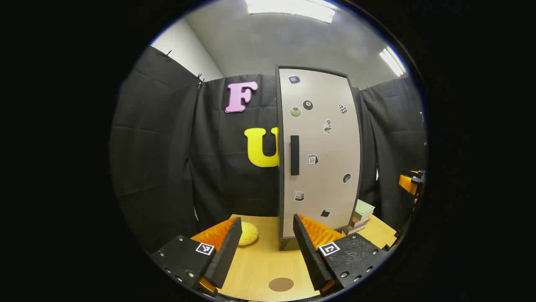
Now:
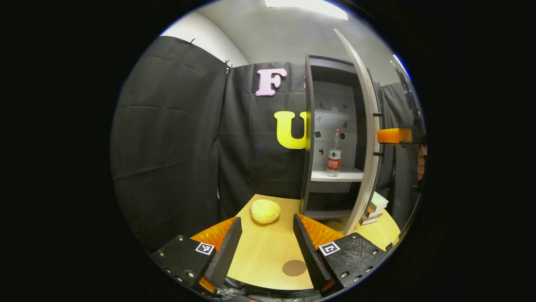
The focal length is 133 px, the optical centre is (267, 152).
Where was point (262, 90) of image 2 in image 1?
[232, 106]
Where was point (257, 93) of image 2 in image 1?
[227, 109]
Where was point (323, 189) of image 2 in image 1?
hidden
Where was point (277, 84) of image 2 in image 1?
[247, 99]
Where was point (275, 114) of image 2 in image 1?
[246, 131]
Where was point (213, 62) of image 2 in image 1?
[186, 77]
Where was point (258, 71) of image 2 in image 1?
[229, 85]
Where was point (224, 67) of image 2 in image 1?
[196, 81]
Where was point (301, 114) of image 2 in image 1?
[272, 130]
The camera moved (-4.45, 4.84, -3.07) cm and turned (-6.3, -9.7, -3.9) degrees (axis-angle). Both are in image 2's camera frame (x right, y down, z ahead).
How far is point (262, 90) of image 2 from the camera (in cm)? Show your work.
Same point in image 1: (232, 106)
Lens distortion: too large to triangulate
Estimated depth ≈ 105.4 cm
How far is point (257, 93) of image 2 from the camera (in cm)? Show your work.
Same point in image 1: (227, 109)
Lens distortion: too large to triangulate
Estimated depth ≈ 106.2 cm
